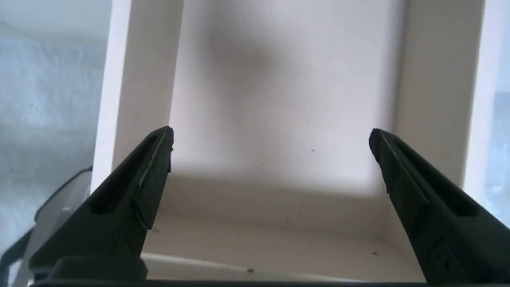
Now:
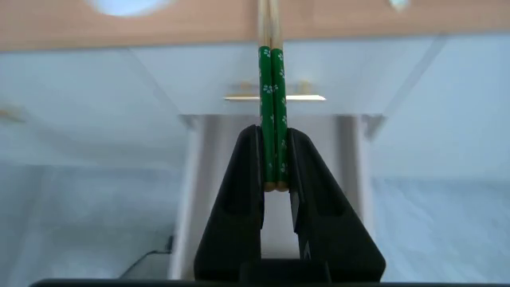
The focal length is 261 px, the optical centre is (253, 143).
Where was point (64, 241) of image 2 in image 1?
out of view
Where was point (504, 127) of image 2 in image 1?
out of view
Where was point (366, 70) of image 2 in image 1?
out of view
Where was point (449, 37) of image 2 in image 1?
out of view
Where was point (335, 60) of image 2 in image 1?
out of view
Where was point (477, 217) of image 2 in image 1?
[505, 141]
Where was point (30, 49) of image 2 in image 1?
out of view
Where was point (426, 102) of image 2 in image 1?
out of view
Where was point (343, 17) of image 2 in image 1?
out of view
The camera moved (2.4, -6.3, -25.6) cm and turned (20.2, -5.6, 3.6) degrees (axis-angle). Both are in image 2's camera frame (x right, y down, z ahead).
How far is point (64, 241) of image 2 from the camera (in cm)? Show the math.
In image 1: out of view, so can't triangulate
Depth by eye ≈ 106.5 cm
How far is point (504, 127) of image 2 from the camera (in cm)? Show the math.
In image 1: out of view, so can't triangulate
Depth by eye ≈ 47.3 cm
